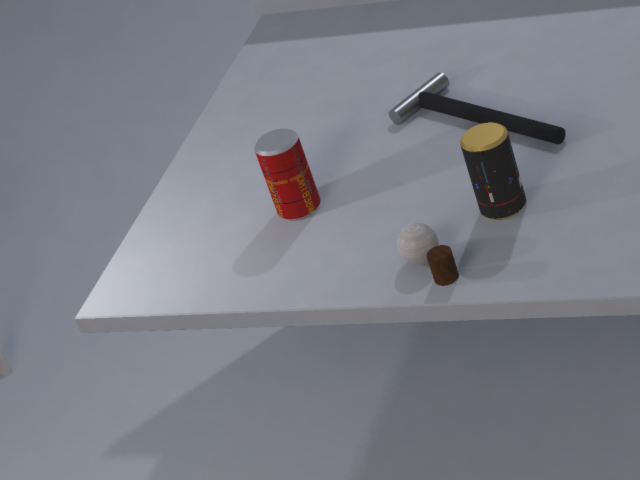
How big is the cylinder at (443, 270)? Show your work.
Actual span ≈ 5.3 cm
Endpoints: (436, 246), (448, 284)
Span in pixels = √((448 - 436)² + (284 - 246)²) = 40 px
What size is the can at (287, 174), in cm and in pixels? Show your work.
Actual span ≈ 13.2 cm
Endpoints: (272, 131), (302, 217)
Span in pixels = √((302 - 272)² + (217 - 131)²) = 91 px
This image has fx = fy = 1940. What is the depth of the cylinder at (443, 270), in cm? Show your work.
Depth = focal length × actual span / span in pixels = 1940 × 5.3 / 40 = 257.1 cm
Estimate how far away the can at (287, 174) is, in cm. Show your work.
Depth = focal length × actual span / span in pixels = 1940 × 13.2 / 91 = 281.4 cm
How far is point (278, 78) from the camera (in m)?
3.17
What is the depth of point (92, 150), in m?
4.45
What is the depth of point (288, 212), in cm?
279.7
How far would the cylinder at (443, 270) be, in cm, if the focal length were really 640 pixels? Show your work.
Depth = focal length × actual span / span in pixels = 640 × 5.3 / 40 = 84.8 cm
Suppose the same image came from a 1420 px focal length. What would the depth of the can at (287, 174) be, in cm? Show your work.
Depth = focal length × actual span / span in pixels = 1420 × 13.2 / 91 = 206.0 cm
